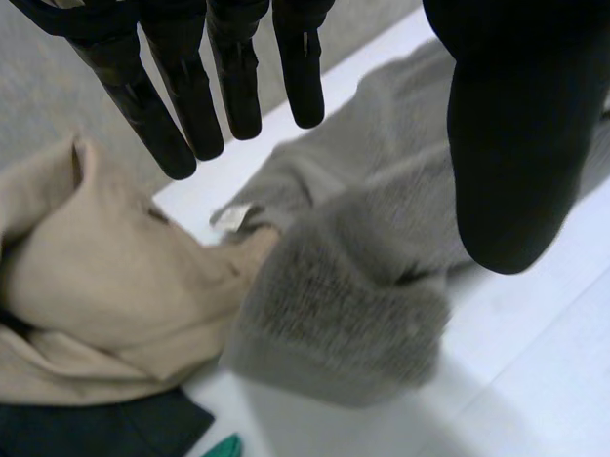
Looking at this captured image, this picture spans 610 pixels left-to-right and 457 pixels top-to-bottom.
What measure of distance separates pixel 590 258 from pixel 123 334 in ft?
1.170

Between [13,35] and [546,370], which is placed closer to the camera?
[546,370]

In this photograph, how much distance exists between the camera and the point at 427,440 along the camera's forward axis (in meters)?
0.243

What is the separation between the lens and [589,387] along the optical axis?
0.239 metres

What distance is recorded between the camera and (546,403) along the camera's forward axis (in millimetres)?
239

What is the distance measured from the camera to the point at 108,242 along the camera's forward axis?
275 mm

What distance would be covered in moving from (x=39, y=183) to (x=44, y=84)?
32.4 cm

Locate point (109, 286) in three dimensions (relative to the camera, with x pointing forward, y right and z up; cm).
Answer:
(26.7, -13.7, -4.1)

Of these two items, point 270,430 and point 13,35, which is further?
point 13,35

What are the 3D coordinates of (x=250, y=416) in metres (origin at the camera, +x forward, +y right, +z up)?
(0.286, -0.041, -0.142)

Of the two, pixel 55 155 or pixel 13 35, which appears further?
pixel 13 35

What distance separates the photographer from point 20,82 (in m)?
0.493

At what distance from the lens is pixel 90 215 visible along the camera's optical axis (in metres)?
0.277

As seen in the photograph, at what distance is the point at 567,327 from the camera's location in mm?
266

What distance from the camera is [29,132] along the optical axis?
0.526 meters

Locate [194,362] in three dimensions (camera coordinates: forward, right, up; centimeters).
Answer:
(29.1, -8.4, -10.3)

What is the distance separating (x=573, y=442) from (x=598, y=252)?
148mm

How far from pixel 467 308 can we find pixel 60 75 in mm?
573

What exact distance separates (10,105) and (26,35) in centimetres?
9.3

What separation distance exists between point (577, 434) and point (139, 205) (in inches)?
13.09

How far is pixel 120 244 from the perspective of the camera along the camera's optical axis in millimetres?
278
